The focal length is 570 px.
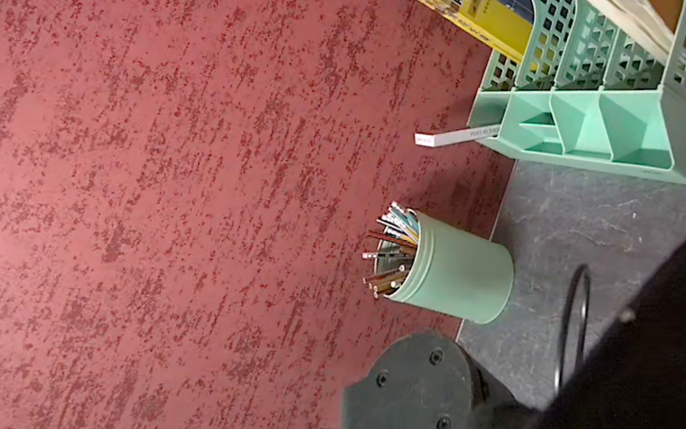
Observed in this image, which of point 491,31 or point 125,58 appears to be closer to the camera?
point 125,58

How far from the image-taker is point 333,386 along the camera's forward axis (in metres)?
0.847

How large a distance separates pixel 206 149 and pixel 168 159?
4.2 centimetres

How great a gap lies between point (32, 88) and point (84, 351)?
27.1cm

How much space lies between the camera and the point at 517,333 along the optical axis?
0.721m

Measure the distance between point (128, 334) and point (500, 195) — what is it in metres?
0.533

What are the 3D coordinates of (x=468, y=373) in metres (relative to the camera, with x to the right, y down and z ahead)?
(0.054, 0.061, 0.243)

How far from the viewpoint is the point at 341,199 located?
2.626ft

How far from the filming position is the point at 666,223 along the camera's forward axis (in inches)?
21.91

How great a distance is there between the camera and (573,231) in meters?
0.676

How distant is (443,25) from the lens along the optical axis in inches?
31.73

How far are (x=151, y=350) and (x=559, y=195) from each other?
52.5 cm

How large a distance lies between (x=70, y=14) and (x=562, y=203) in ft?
1.957

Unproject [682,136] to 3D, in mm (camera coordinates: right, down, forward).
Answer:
(343, -72, 519)

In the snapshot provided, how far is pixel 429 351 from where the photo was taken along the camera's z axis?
0.852ft

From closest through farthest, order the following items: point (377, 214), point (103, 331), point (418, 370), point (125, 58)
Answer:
point (418, 370)
point (125, 58)
point (103, 331)
point (377, 214)

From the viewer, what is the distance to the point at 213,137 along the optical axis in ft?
2.399

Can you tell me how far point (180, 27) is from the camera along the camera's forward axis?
0.698 m

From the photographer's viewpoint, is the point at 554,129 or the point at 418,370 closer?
the point at 418,370

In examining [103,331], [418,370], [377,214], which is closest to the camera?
[418,370]

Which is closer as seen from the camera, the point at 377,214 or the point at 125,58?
the point at 125,58

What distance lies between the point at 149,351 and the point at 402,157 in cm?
38.1

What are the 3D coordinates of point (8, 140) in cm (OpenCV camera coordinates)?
(-32.9, -7.6, 66.8)
